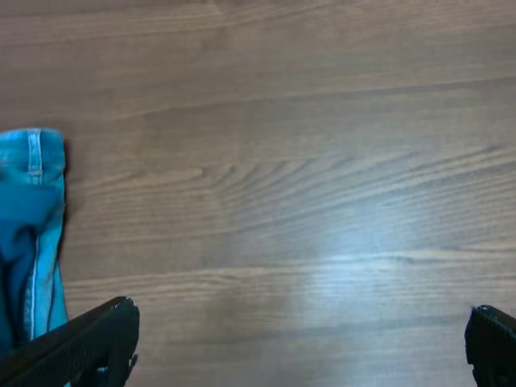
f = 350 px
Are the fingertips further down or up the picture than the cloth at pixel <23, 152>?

Down

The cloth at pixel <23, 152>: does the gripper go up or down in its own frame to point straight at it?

Down

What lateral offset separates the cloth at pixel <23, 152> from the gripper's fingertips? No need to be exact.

Left: 31 cm

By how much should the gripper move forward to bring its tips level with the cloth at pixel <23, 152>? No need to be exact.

Approximately 29 cm

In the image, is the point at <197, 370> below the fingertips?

Yes

